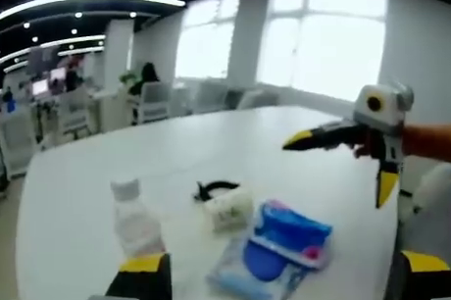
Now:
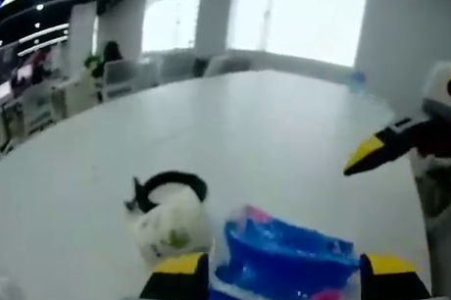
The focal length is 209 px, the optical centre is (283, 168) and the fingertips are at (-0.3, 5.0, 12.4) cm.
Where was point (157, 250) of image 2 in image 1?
[222, 216]
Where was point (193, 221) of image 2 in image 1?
[245, 203]
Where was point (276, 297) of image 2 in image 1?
[284, 247]
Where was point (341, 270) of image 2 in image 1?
[321, 233]
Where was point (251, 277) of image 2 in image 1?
[272, 234]
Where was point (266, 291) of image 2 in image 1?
[279, 243]
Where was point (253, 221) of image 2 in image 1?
[275, 207]
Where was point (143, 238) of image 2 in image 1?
[215, 209]
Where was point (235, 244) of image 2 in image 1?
[266, 216]
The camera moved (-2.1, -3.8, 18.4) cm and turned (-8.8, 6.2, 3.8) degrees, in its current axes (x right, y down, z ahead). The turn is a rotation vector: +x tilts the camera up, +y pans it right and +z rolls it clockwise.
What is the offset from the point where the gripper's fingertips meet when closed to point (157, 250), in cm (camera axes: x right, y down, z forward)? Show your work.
In image 1: (222, 216)
Lens distortion: too large to triangulate
Estimated depth ~ 16.3 cm
Right of the camera ~ -12.1 cm
Down from the camera ~ 8.0 cm
Offset = (right, down, depth) - fingertips = (-12.1, 8.0, 16.3) - (-0.3, 5.0, 12.4) = (-11.8, 3.0, 3.9) cm
Between the fingers? no
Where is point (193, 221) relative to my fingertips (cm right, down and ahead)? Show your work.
In image 1: (245, 203)
Lens distortion: noticeable, but triangulation still works here
Without the rotation = (245, 203) rotated by (8.8, -6.2, -3.8) degrees = (223, 174)
Shift in y = 174 - 221 = -47 px
Pixels from centre = 174 - 168 = 6 px
Depth = (focal length * move down - pixels from centre * move ahead) / shift = (209 * (-3.8) - 6 * 18.4) / (-47) = (-794.2 - 110.4) / (-47) = -904.6 / (-47) = 19.2 cm
Right of the camera ~ -9.0 cm
Down from the camera ~ 5.3 cm
Offset = (right, down, depth) - fingertips = (-9.0, 5.3, 19.2) - (-0.3, 5.0, 12.4) = (-8.7, 0.3, 6.8) cm
Between the fingers? no
